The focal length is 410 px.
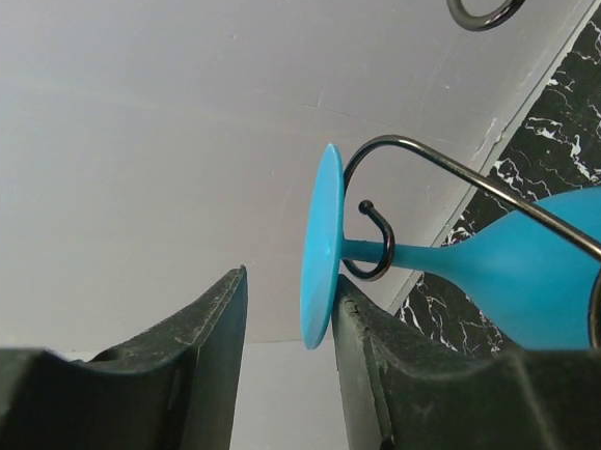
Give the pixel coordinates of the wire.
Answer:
[383,250]

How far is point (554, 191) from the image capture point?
17.25 inches

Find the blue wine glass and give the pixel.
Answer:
[528, 263]

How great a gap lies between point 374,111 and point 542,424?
46.5cm

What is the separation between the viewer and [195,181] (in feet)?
1.551

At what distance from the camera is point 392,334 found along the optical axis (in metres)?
0.087

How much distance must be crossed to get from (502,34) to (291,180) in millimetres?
282

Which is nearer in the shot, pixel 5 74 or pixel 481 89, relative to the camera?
pixel 5 74

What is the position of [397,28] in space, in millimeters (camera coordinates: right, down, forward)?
(98, -199, 414)

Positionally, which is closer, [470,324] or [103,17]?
[103,17]

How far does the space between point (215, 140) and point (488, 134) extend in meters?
0.340

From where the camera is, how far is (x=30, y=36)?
34.6 cm

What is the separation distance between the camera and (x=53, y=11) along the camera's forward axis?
33.9 cm

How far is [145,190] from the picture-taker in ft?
1.517

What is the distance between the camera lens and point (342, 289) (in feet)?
0.413

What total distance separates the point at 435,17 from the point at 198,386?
1.456 feet

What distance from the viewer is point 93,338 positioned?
0.578m

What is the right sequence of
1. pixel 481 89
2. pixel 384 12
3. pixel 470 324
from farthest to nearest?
1. pixel 470 324
2. pixel 481 89
3. pixel 384 12

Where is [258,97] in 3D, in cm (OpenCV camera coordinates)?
(-4.4, -13.4, 42.8)
